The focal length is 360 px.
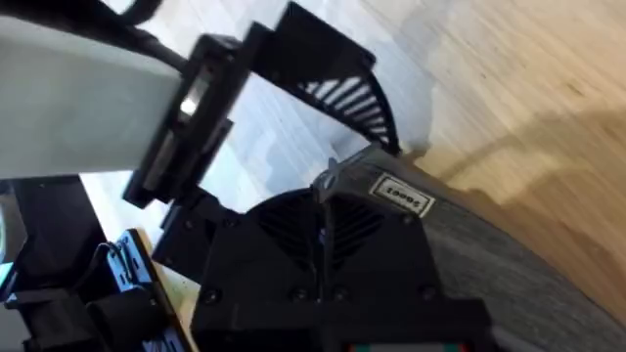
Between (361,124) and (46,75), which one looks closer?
(46,75)

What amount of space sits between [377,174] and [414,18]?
123mm

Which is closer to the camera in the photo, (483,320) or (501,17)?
(483,320)

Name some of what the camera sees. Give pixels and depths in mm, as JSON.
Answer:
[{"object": "white label", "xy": [401, 194], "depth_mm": 219}]

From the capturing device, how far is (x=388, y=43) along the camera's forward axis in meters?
0.271

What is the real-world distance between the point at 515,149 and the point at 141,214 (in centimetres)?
42.2

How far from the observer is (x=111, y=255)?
47.0 centimetres

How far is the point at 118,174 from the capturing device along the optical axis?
1.580 ft

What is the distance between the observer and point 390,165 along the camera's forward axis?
0.230 meters

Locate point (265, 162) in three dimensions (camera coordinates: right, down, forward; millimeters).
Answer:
(-49, -8, 339)

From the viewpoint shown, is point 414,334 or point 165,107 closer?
point 414,334

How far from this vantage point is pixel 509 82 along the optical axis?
0.748 feet

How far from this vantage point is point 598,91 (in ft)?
0.669

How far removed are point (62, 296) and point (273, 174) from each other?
243 millimetres

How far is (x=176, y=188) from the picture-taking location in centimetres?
20.1

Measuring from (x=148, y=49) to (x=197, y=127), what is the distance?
2.17 inches

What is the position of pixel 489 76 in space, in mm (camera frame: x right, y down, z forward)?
(113, -62, 234)

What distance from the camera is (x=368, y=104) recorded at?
0.199 m
